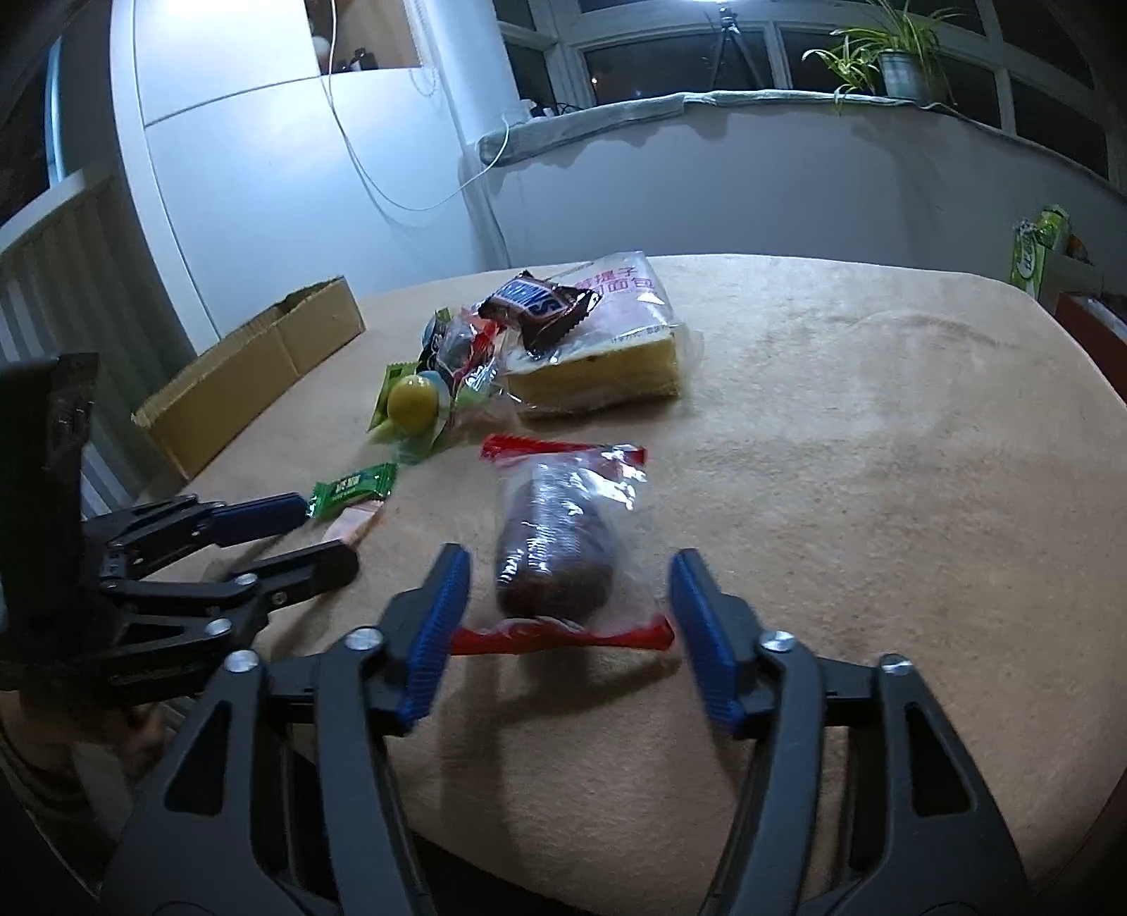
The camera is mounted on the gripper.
**Question:** The brown snack at (557, 554): how wide? Tell me briefly.
**Answer:** About 0.03 m, judging by the image.

**Question:** What's the range from the camera to the brown snack at (557, 554)? Tell me briefly.
**Answer:** Looks like 0.11 m.

